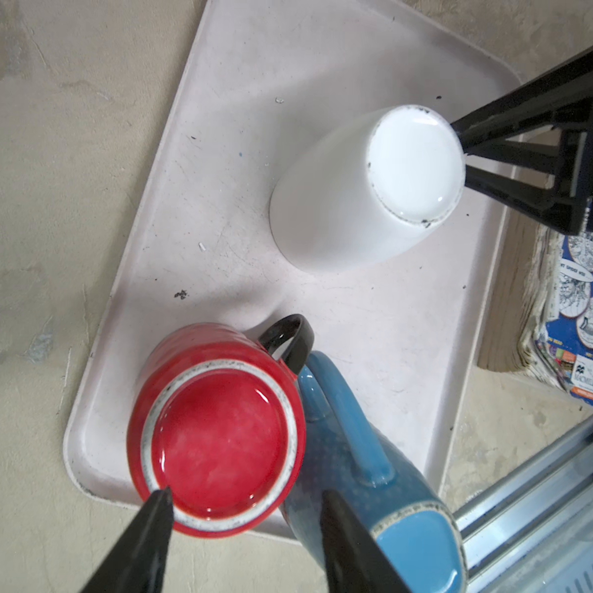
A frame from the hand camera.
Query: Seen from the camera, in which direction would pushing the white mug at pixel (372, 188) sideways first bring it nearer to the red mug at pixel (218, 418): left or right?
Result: left
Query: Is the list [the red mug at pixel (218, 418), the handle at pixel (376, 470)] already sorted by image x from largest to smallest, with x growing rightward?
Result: no
